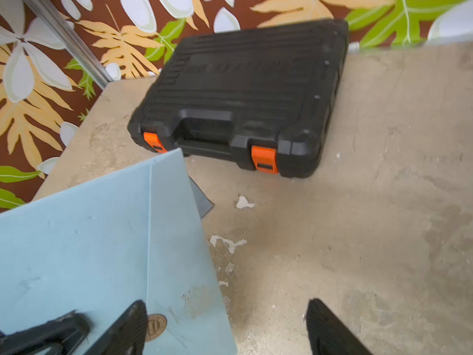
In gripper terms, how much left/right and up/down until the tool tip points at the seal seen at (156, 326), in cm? left by 4.8 cm / down by 5.7 cm
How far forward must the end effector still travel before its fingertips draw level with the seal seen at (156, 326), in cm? 3.0 cm
